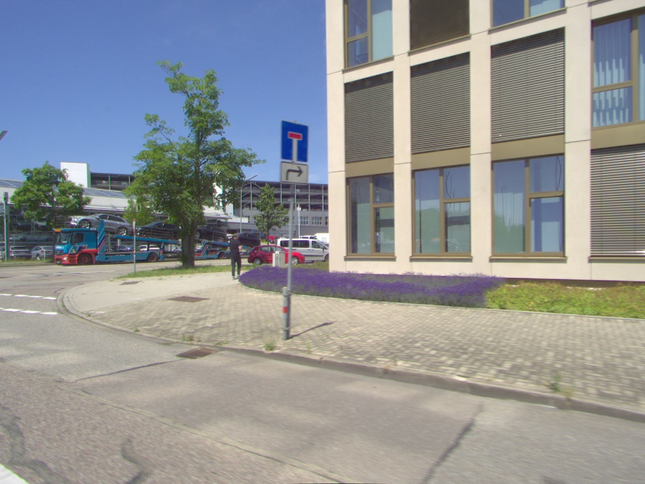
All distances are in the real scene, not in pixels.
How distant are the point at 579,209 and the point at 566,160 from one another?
148 centimetres

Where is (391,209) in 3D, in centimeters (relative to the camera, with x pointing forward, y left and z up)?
(1505, -266, 117)

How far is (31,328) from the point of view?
8317 millimetres

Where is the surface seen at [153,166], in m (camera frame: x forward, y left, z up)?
(21.04, 8.81, 3.79)

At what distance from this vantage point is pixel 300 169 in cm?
653

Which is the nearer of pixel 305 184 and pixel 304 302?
pixel 305 184

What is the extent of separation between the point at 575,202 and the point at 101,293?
15443 millimetres

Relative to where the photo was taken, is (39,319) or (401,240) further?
(401,240)

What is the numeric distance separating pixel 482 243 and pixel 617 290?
152 inches

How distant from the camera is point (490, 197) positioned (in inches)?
494

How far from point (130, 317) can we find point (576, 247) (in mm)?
12115

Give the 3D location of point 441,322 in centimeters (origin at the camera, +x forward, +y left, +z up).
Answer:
(767, -234, -152)

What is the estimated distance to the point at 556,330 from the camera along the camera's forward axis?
6.80 metres

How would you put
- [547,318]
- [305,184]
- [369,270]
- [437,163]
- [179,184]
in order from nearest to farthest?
[305,184] < [547,318] < [437,163] < [369,270] < [179,184]

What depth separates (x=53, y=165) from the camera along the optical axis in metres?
34.1

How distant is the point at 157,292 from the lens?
537 inches

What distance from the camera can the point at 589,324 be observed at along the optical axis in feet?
23.5

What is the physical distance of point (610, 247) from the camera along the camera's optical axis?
1092cm

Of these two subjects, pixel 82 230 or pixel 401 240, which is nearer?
pixel 401 240

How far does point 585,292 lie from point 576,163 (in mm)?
3880

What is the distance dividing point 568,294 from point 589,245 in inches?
109

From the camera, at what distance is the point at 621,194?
35.5ft

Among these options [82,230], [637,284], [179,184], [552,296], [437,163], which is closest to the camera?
[552,296]
